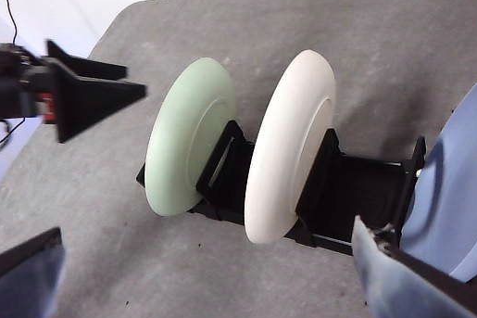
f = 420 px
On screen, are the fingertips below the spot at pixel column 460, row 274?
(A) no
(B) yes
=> A
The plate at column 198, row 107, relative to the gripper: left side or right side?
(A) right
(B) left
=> B
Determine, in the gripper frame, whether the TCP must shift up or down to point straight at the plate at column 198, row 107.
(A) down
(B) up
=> A
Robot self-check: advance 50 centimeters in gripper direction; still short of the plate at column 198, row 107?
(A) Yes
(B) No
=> B
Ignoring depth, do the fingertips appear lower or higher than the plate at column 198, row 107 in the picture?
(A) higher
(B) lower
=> B
